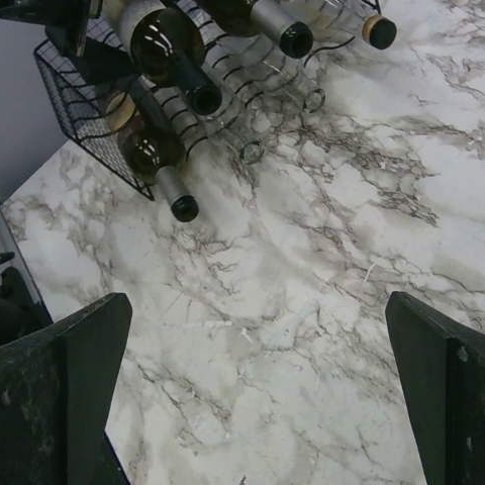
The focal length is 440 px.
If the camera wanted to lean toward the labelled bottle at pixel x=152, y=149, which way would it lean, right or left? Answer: Left
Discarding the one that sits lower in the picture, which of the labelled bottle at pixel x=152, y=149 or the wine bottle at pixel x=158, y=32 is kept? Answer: The wine bottle
